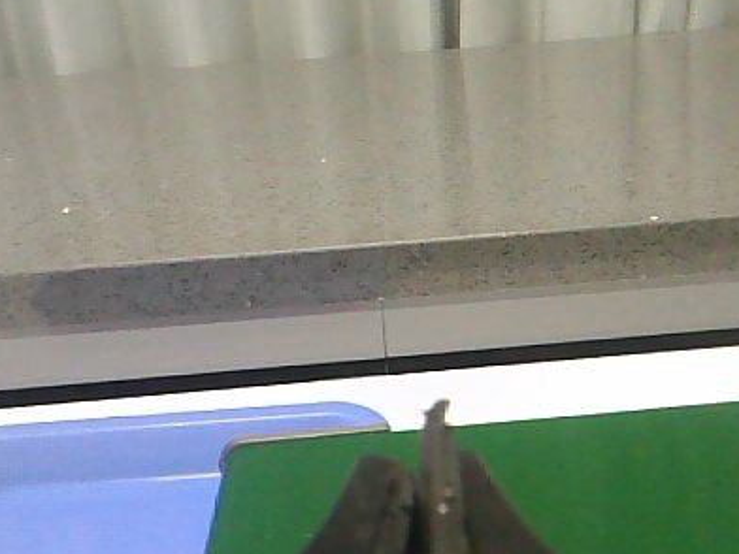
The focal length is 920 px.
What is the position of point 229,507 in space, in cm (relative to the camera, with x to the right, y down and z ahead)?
(-5.9, 9.7, 39.0)

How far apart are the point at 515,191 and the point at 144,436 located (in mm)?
305

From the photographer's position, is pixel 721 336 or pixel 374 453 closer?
pixel 374 453

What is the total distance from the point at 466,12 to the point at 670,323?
2.175ft

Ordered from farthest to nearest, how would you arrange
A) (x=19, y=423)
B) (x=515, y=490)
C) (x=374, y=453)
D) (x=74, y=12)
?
(x=74, y=12), (x=19, y=423), (x=374, y=453), (x=515, y=490)

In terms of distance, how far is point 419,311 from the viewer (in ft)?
1.972

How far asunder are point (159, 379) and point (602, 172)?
347 millimetres

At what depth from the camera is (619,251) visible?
58.3cm

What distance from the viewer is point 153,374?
0.614m

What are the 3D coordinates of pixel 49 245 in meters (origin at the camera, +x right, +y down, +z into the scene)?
(-0.207, -0.020, 0.616)

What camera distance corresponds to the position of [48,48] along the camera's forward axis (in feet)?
3.687

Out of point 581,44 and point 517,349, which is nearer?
point 517,349

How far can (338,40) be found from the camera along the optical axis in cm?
112.4

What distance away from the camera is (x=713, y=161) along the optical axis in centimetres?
67.3

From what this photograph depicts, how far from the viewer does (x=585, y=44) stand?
1120mm

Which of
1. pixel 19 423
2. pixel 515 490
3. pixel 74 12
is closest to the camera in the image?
pixel 515 490

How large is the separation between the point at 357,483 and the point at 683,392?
49.2cm

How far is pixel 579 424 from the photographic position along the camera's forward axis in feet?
1.378

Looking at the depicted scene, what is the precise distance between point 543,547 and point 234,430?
44.0 cm

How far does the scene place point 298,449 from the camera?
42.2cm

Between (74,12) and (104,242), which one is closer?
(104,242)

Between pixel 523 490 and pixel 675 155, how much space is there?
1.303 ft

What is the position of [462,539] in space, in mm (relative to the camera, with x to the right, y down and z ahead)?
(9, 26, 89)
